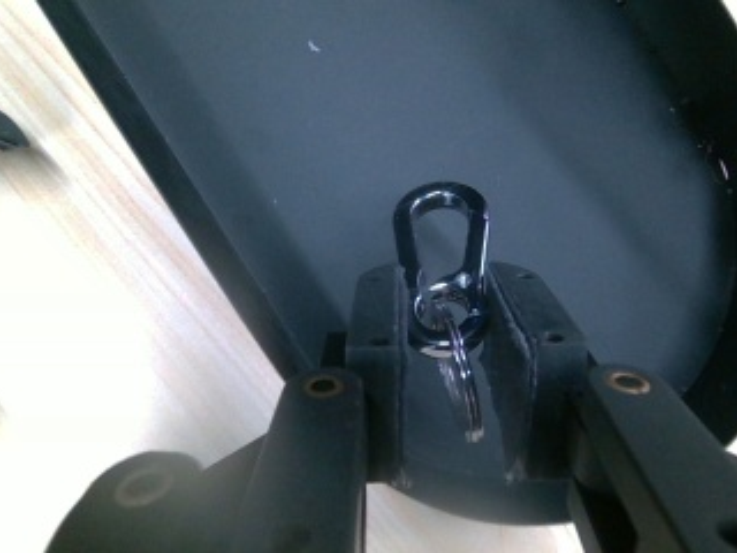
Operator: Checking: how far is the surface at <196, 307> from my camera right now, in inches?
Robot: 6.4 in
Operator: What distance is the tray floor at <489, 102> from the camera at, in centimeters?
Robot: 15.8 cm
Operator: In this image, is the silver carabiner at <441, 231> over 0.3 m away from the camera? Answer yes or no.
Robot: no
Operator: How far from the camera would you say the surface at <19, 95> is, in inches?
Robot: 6.5 in
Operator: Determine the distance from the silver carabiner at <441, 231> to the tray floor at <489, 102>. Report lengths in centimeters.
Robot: 4.4 cm
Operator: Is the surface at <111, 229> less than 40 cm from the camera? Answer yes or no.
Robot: yes
